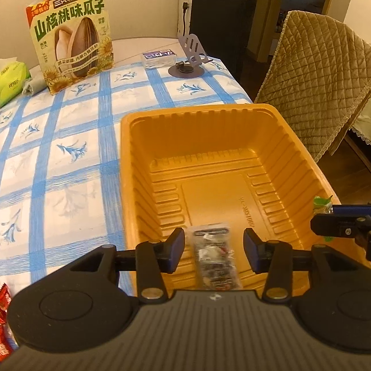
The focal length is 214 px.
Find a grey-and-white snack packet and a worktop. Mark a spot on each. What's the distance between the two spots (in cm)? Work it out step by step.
Grey-and-white snack packet: at (216, 257), depth ≈ 19.9 cm
Worktop: at (63, 137), depth ≈ 29.9 cm
Difference in the image plane ≈ 30.5 cm
Depth difference = 29.9 - 19.9 = 10.0 cm
Straight-line distance = √(difference in the image plane² + depth difference²) = √(30.5² + 10.0²) = 32.1 cm
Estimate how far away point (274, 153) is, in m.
0.290
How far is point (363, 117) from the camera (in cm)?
138.8
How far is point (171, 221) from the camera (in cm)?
24.0
